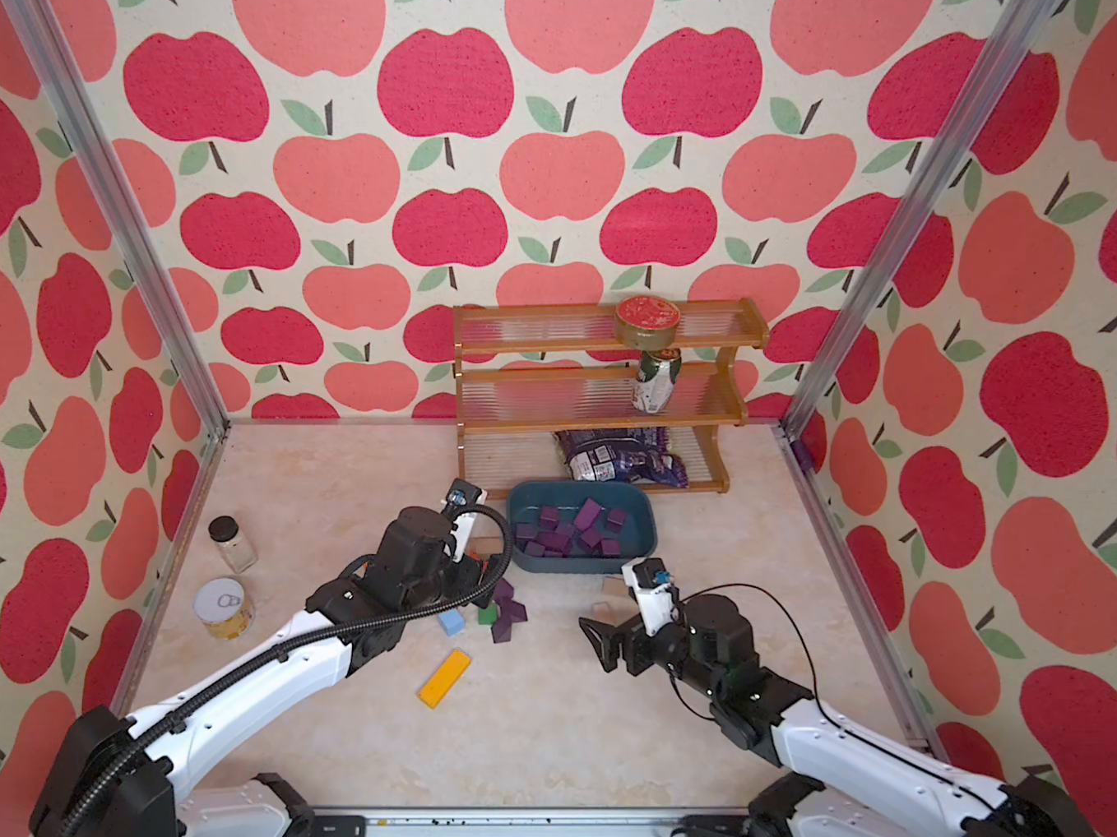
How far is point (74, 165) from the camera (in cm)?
83.7
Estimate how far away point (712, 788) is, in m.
0.803
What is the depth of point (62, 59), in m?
0.761
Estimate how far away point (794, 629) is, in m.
0.708
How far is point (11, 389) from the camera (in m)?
0.707
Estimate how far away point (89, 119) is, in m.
0.814
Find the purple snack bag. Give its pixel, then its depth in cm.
(590, 455), 108.6 cm
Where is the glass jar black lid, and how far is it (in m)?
(225, 530), 0.944 m
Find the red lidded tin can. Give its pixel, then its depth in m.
(651, 322), 0.905 m
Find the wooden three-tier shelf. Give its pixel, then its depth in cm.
(546, 395), 121.1 cm
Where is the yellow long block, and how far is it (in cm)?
(452, 668), 90.3 cm
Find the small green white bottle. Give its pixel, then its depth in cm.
(657, 373), 96.0 cm
